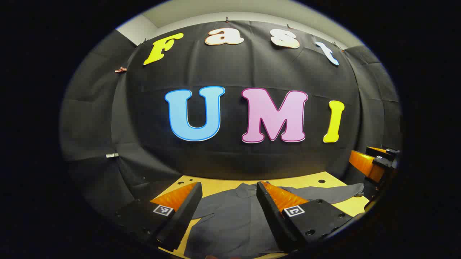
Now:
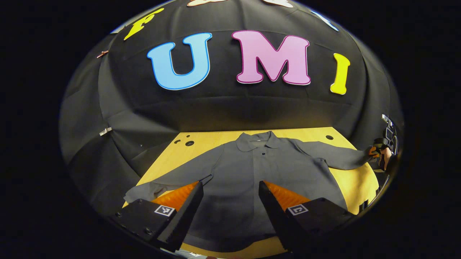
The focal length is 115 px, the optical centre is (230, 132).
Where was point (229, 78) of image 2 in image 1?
[235, 136]
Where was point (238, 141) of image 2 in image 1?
[237, 189]
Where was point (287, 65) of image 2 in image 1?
[285, 124]
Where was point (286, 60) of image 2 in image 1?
[285, 119]
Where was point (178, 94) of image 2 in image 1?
[188, 143]
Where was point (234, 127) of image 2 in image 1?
[234, 177]
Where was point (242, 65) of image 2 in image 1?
[247, 126]
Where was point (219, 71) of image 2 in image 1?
[227, 127]
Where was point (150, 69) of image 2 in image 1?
[166, 113]
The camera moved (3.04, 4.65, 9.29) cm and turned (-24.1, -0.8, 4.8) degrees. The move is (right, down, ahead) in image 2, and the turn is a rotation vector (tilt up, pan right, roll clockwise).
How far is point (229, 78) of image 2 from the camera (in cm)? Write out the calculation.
In image 1: (235, 136)
Lens distortion: too large to triangulate
Depth ~ 45.5 cm
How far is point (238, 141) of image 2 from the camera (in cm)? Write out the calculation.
In image 1: (237, 189)
Lens distortion: too large to triangulate
Depth ~ 57.9 cm
